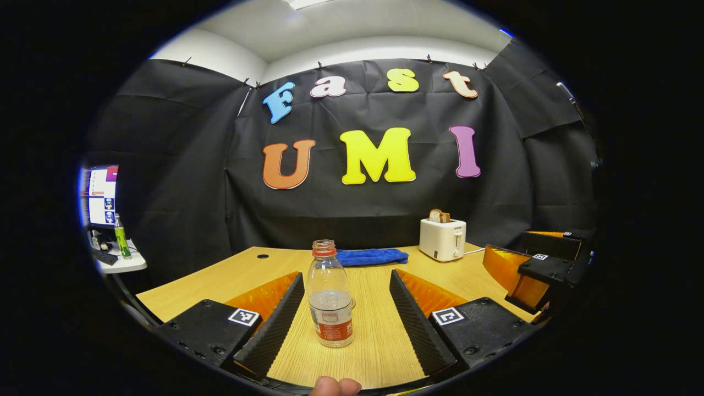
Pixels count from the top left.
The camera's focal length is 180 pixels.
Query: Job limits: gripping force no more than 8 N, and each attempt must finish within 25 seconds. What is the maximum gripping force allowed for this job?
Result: 8 N
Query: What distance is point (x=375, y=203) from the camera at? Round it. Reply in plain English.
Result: Its depth is about 29 inches.
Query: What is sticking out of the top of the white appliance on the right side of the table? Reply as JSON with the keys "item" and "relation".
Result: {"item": "bread slices", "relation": "in the slots of the toaster"}
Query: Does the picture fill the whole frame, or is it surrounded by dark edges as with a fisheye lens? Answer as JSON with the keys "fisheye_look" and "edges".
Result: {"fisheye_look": true, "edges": "black"}
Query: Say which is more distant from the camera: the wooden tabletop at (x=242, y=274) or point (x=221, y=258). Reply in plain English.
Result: Point (x=221, y=258) is deeper.
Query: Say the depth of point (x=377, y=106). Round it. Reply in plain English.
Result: I'd estimate 31 inches.
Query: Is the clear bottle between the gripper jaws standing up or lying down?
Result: It is standing upright.
